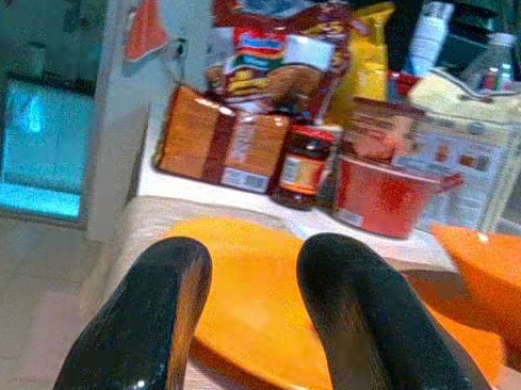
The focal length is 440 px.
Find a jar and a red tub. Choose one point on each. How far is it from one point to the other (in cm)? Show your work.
Jar: pixel (309, 144), depth: about 56.3 cm
Red tub: pixel (373, 209), depth: about 52.7 cm
Difference in the image plane: about 11.0 cm
Depth difference = 56.3 - 52.7 = 3.6 cm
Straight-line distance = sqrt(difference in the image plane^2 + depth difference^2) = sqrt(11.0^2 + 3.6^2) = 11.6 cm
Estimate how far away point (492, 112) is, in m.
0.537
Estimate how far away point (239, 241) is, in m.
0.327
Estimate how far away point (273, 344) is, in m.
0.227
